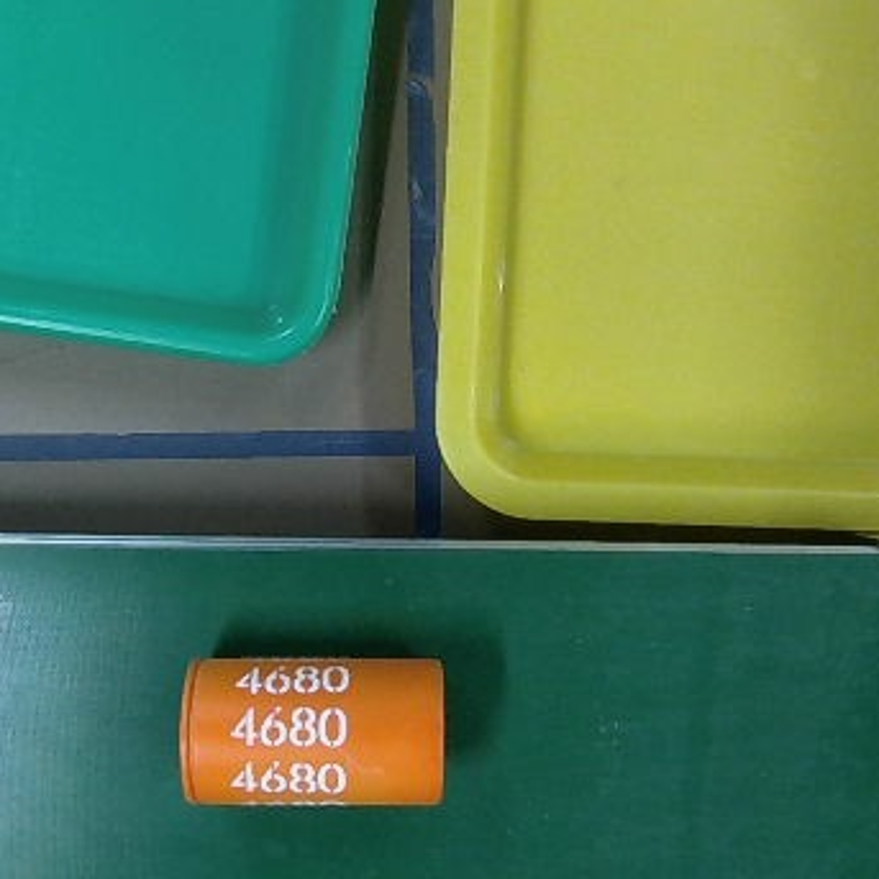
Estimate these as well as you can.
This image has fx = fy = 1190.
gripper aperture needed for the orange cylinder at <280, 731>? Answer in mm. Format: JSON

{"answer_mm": 44}

